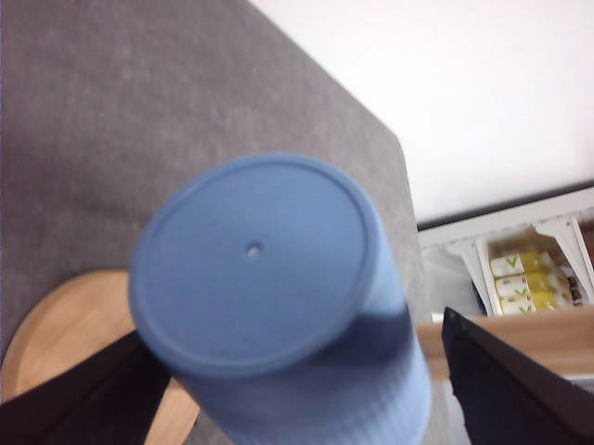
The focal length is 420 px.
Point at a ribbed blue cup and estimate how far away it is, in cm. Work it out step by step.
Position in the image: (266, 297)
Edge pixels: (155, 353), (398, 279)
Size in the image = √((398 − 155)² + (353 − 279)²) = 254 px
Actual size ≈ 5.5 cm
Distance from the camera = focal length × actual size ÷ size in the image = 420 × 5.5 ÷ 254 = 9.1 cm
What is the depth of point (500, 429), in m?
0.094
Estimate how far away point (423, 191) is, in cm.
136.8
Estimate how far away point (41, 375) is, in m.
0.258
